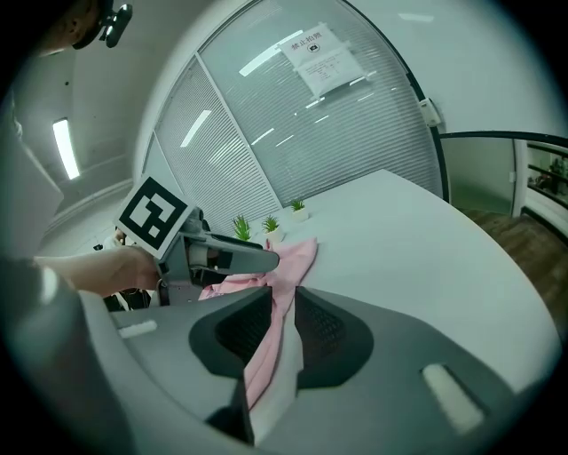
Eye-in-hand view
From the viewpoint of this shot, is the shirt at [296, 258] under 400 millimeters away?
Yep
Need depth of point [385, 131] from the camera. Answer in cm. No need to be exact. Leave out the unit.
54
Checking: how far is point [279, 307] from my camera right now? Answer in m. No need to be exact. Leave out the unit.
0.18
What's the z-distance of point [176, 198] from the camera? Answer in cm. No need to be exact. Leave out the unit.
11
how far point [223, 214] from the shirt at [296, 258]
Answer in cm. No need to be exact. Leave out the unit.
119
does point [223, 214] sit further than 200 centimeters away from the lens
Nope
